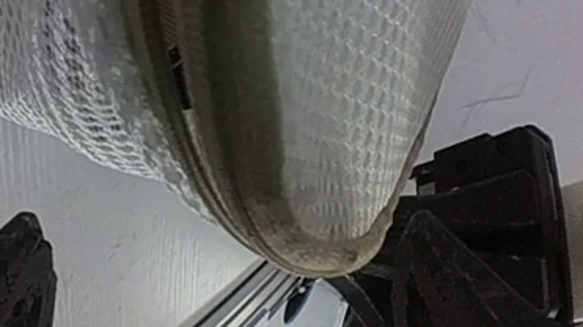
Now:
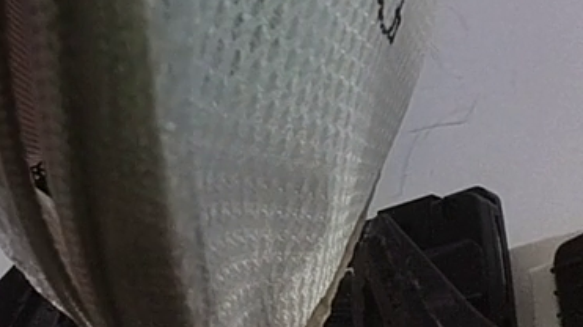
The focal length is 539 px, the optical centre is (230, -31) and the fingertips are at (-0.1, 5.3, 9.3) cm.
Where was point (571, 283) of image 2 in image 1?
out of view
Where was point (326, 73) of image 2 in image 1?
out of view
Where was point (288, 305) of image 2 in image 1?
[355, 199]
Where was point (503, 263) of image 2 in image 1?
[555, 199]
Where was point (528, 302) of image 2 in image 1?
[580, 233]
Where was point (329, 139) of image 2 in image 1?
[388, 32]
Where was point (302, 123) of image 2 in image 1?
[364, 10]
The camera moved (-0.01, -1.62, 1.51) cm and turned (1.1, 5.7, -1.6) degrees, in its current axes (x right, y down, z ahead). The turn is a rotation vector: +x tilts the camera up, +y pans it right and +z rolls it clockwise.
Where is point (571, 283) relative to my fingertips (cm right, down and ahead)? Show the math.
Same point in image 1: out of view, so can't triangulate
Depth ≈ 11.7 cm
Right of the camera ≈ 10.0 cm
Down from the camera ≈ 9.2 cm
From the fingertips = (right, down, depth) - fingertips = (10.0, 9.2, 11.7) - (-0.1, 5.3, 9.3) = (10.1, 3.9, 2.4) cm
Between the fingers? no
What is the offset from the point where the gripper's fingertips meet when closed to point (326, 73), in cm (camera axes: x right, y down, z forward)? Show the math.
Same point in image 1: out of view, so can't triangulate
Depth ≈ 7.8 cm
Right of the camera = (x - centre x) * depth / focal length = (326 - 230) * 7.8 / 539 = 1.4 cm
Down from the camera = (y - centre y) * depth / focal length = (73 - (-31)) * 7.8 / 539 = 1.5 cm
From the fingertips = (right, down, depth) - fingertips = (1.4, 1.5, 7.8) - (-0.1, 5.3, 9.3) = (1.5, -3.8, -1.5) cm
Between the fingers? no
